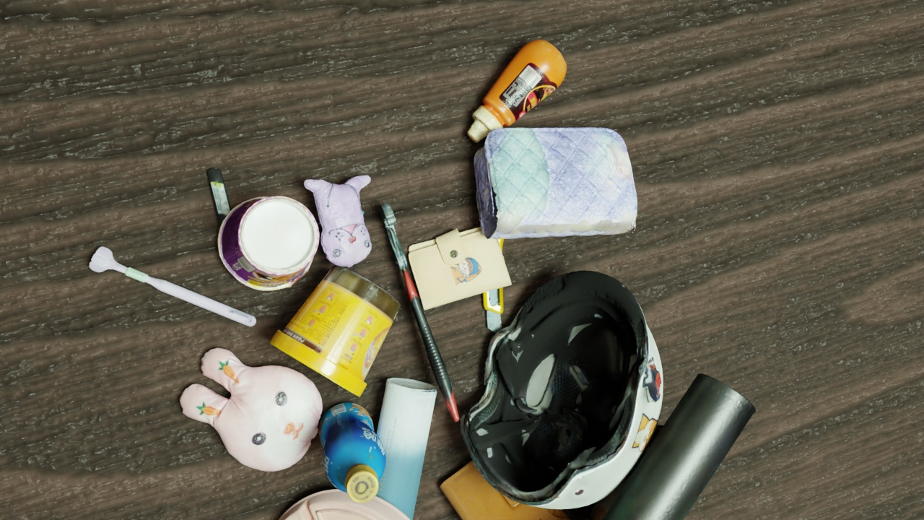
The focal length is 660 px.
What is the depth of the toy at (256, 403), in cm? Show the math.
Edge pixels: (186, 387), (304, 455)
Real size ≈ 15.8 cm
Size in the image = √((304 - 186)² + (455 - 387)²) = 136 px
Depth = focal length · real size / size in the image = 660 · 15.8 / 136 = 76.7 cm
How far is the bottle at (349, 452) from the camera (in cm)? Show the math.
Edge pixels: (346, 402), (361, 503)
Real size ≈ 11.0 cm
Size in the image = √((361 - 346)² + (503 - 402)²) = 102 px
Depth = focal length · real size / size in the image = 660 · 11.0 / 102 = 71.2 cm
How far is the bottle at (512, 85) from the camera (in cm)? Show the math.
Edge pixels: (468, 138), (557, 49)
Real size ≈ 15.7 cm
Size in the image = √((557 - 468)² + (138 - 49)²) = 126 px
Depth = focal length · real size / size in the image = 660 · 15.7 / 126 = 82.2 cm
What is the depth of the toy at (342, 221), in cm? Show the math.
Edge pixels: (348, 179), (347, 267)
Real size ≈ 10.3 cm
Size in the image = √((348 - 347)² + (267 - 179)²) = 88 px
Depth = focal length · real size / size in the image = 660 · 10.3 / 88 = 77.3 cm
